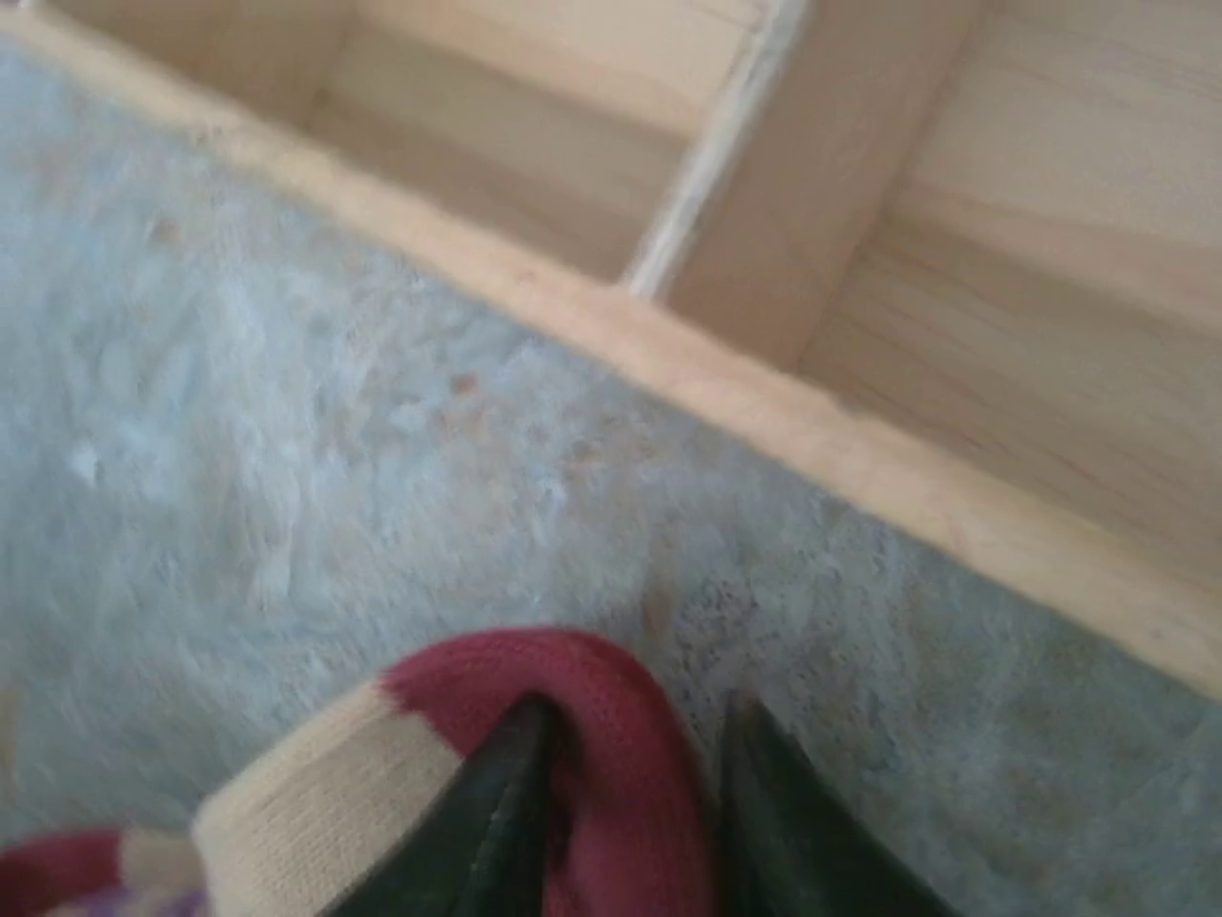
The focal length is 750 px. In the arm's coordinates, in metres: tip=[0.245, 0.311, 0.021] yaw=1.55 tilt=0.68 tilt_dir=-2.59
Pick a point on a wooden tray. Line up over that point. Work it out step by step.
Wooden tray: pixel (936, 287)
Going straight down, the gripper lands at: (634, 732)
Error right in the picture: about 0.038 m
Error up in the picture: about 0.056 m
Picture right, in the arm's axes = (cos(yaw), sin(yaw)) = (cos(1.55), sin(1.55)) = (0.021, 1.000)
Picture up, in the arm's axes = (-sin(yaw), cos(yaw)) = (-1.000, 0.021)
Move = error right * picture right + error up * picture up = 0.038 * (0.021, 1.000) + 0.056 * (-1.000, 0.021) = (-0.055, 0.039) m
New position = tip + move = (0.245, 0.311) + (-0.055, 0.039) = (0.190, 0.350) m
Length of the move = sqrt((-0.055)^2 + 0.039^2) = 0.067 m
Lined up before moving (within 0.02 m)? 0.067 >= 0.02, so no
